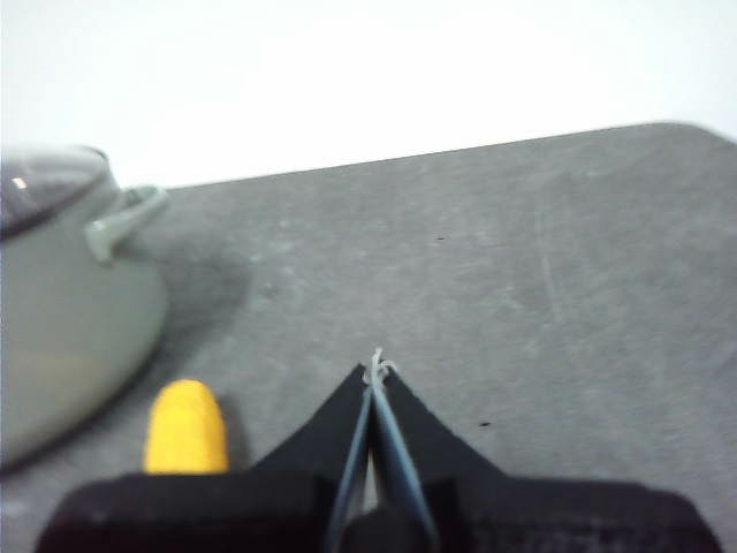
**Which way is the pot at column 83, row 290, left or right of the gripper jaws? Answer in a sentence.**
Horizontally, the pot at column 83, row 290 is offset from the gripper to the left.

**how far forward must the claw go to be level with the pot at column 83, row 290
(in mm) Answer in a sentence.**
Depth-wise, along the approach, the pot at column 83, row 290 lies in front of the fingers by 179 millimetres.

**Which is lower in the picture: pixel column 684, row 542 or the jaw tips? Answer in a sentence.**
In the picture, pixel column 684, row 542 appears lower than the jaw tips.

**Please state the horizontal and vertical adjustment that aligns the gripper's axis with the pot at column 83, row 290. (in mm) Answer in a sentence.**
The gripper should go 173 millimetres to the left and 48 millimetres down.

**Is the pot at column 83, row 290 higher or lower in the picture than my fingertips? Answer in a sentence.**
The pot at column 83, row 290 is higher in the picture.

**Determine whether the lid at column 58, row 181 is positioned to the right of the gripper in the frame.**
No

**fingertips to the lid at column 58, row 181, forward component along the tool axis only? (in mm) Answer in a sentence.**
The forward distance from the fingertips along the gripper's pointing direction to the lid at column 58, row 181 is 293 millimetres.

